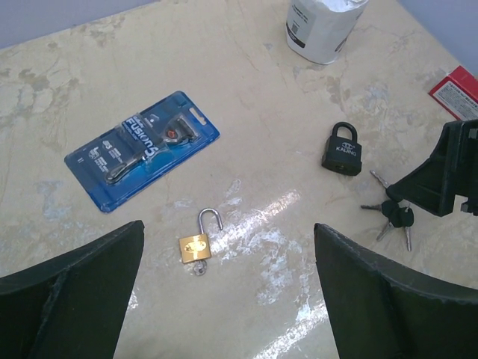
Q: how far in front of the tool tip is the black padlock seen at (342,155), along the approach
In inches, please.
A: 9.2 in
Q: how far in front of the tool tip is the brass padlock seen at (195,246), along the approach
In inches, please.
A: 4.1 in
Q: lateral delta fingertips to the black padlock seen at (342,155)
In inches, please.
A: 6.1 in right
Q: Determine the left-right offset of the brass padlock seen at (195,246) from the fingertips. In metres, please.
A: 0.052 m left
